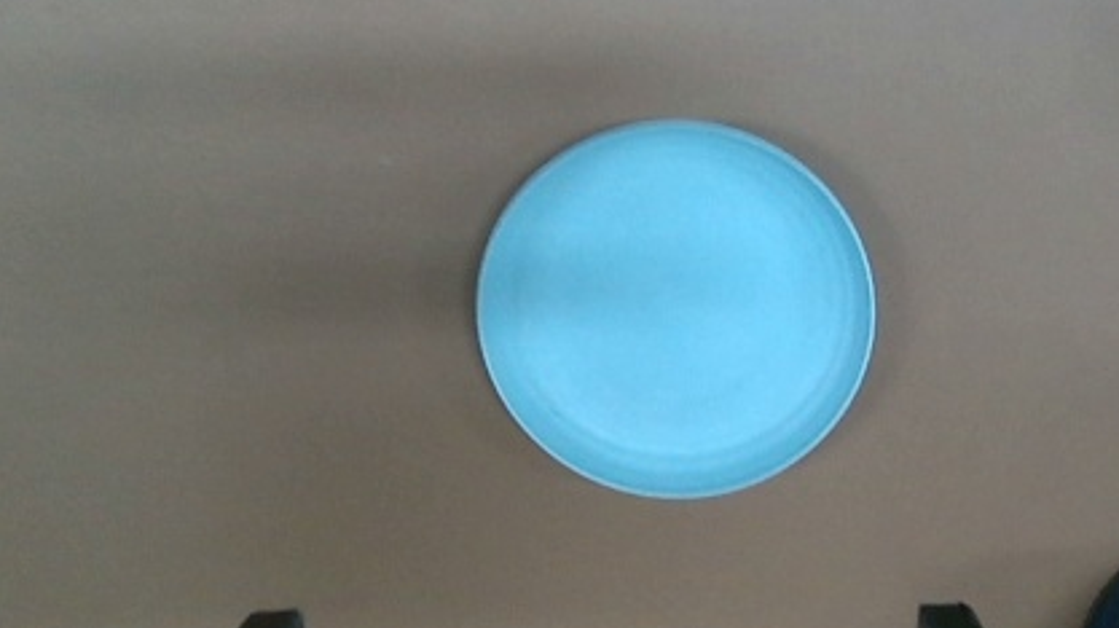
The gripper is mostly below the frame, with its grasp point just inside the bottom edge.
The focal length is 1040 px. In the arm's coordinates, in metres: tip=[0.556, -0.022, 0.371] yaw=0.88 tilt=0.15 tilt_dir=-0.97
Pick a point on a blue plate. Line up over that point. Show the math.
Blue plate: at (674, 293)
Going straight down, the gripper lands at: (686, 172)
Gap right in the image ≈ -0.008 m
Gap up in the image ≈ -0.065 m
Image right, in the arm's axes = (cos(yaw), sin(yaw)) = (cos(0.88), sin(0.88)) = (0.637, 0.771)
Image up, in the arm's axes = (-sin(yaw), cos(yaw)) = (-0.771, 0.637)
Move = gap right × image right + gap up × image up = -0.008 × (0.637, 0.771) + (-0.065) × (-0.771, 0.637) = (0.045, -0.048) m
Target = tip + move = (0.556, -0.022) + (0.045, -0.048) = (0.601, -0.070) m
Distance to move = √(0.045² + (-0.048)²) = 0.066 m
Lined up already (within 0.02 m)? 0.066 ≥ 0.02, so no
